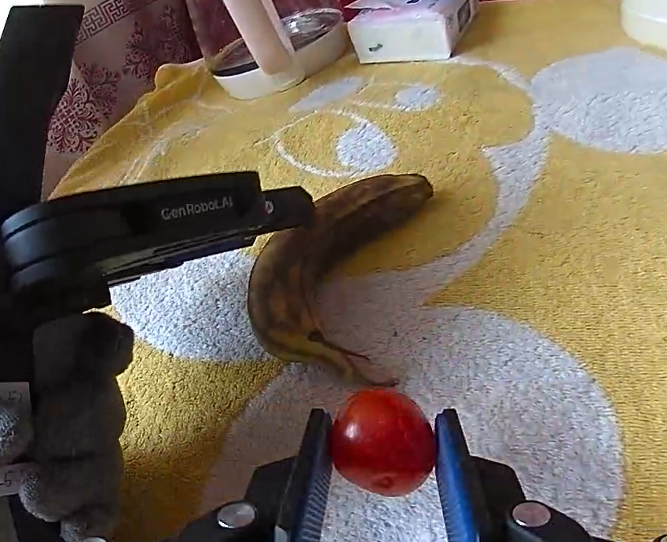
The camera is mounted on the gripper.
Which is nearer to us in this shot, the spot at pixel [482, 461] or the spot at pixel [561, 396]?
The spot at pixel [482, 461]
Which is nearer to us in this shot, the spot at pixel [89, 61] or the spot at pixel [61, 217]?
The spot at pixel [61, 217]
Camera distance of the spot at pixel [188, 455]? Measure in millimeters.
187mm
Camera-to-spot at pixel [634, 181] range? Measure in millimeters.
211mm
